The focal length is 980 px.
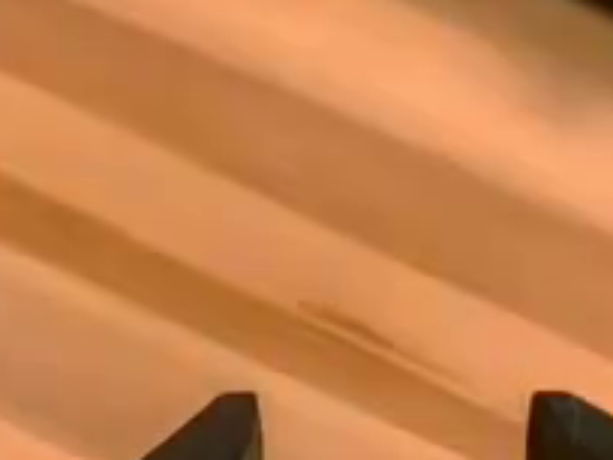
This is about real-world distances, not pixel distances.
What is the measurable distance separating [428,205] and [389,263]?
0.021 m

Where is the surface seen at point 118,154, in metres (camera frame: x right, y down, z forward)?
(-0.054, -0.021, 0.280)

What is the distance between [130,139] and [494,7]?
117 mm

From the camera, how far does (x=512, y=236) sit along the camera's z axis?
29.0 cm

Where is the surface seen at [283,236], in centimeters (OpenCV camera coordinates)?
(-0.6, 0.2, 28.2)

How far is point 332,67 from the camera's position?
0.291 m

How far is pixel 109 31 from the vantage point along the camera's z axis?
0.285 metres

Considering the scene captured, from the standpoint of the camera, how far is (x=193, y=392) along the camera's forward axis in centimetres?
27.3

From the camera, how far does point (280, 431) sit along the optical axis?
10.78 inches

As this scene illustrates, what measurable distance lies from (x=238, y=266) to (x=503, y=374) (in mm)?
83

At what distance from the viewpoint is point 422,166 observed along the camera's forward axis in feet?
0.950

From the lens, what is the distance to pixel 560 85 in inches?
11.74

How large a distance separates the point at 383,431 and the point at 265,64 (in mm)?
112

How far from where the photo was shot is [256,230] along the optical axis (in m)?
0.281

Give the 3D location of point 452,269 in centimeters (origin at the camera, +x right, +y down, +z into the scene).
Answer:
(4.3, 1.2, 28.6)

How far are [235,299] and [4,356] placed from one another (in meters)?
0.066

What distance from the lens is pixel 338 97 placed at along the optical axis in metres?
0.290

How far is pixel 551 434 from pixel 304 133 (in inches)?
7.88
